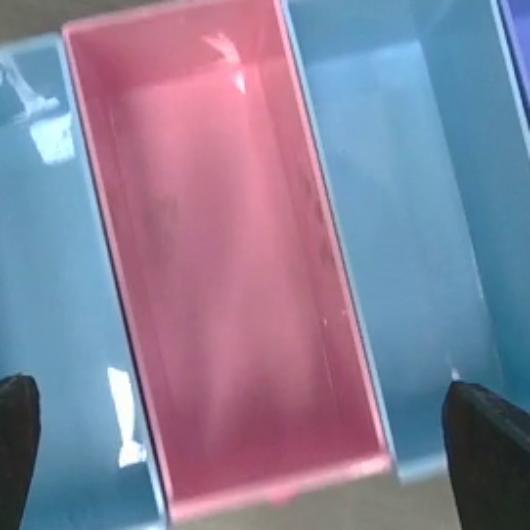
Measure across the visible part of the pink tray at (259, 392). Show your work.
Physical size ≈ 16.8 cm
Opposite edges: (171, 2), (282, 497)
Apparent size = sqrt((282 - 171)^2 + (497 - 2)^2) = 507 px
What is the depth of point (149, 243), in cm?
32.4
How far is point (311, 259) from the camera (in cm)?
30.7
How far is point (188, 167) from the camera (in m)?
0.326
